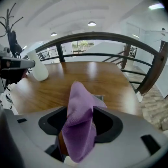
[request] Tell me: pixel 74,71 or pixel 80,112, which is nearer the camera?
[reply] Pixel 80,112.
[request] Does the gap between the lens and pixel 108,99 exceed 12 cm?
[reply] Yes.
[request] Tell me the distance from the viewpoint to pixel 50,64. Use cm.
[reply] 52.0 cm.
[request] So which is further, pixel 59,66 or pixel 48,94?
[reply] Pixel 59,66.
